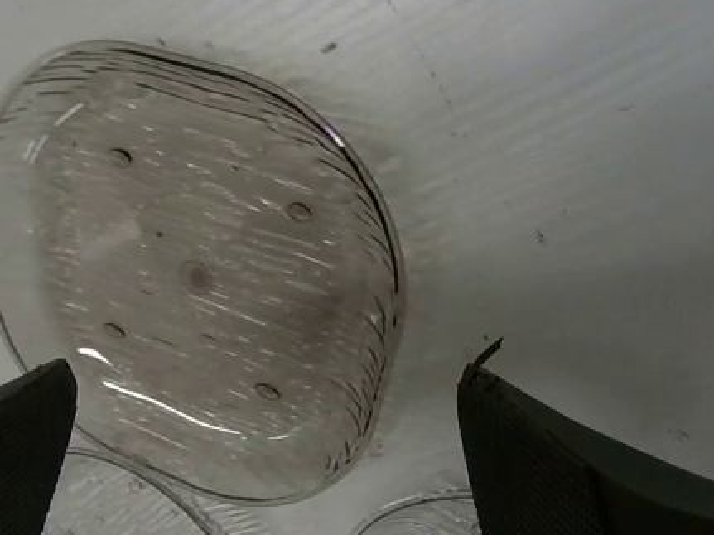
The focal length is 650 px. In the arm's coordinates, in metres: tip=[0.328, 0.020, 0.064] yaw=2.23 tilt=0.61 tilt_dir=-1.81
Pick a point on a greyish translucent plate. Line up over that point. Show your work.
Greyish translucent plate: at (194, 245)
Spot straight below the gripper: (342, 295)
Offset right in the image ~ -0.050 m
Offset up in the image ~ 0.009 m
Image right, in the arm's axes = (cos(yaw), sin(yaw)) = (cos(2.23), sin(2.23)) = (-0.612, 0.790)
Image up, in the arm's axes = (-sin(yaw), cos(yaw)) = (-0.790, -0.612)
Move = offset right * image right + offset up * image up = -0.050 * (-0.612, 0.790) + 0.009 * (-0.790, -0.612) = (0.023, -0.045) m
Target = tip + move = (0.328, 0.020) + (0.023, -0.045) = (0.351, -0.025) m
Length of the move = sqrt(0.023**2 + (-0.045)**2) = 0.051 m
Already lined up (within 0.02 m)? 0.051 >= 0.02, so no
